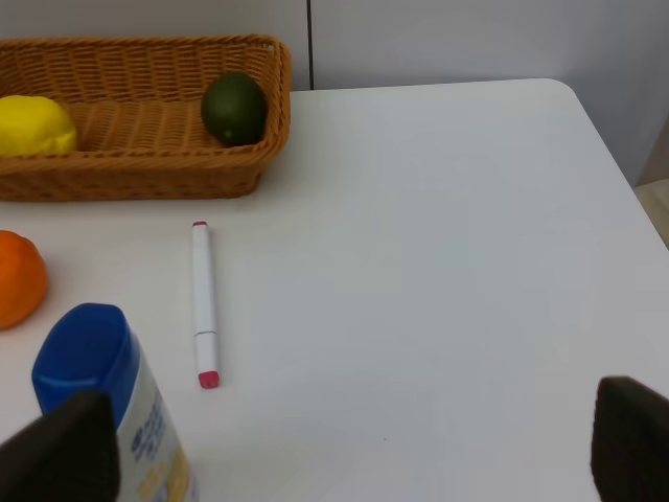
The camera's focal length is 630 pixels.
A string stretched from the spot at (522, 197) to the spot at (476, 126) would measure 11cm.
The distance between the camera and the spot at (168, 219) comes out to 53cm.
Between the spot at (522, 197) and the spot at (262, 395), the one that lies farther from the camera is the spot at (522, 197).
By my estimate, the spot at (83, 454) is 11cm from the camera.
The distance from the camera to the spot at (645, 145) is 78cm.
